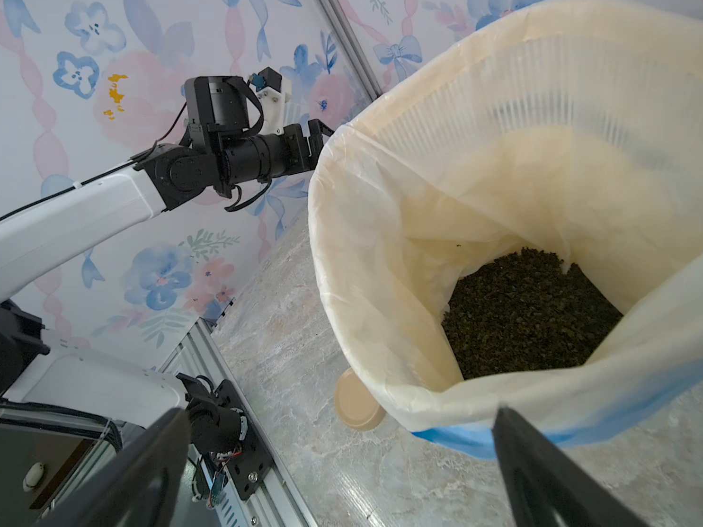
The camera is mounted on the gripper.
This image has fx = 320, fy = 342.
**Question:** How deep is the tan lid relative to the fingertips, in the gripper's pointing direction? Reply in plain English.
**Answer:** About 0.25 m.

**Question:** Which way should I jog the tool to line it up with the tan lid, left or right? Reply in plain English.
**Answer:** The tan lid? right.

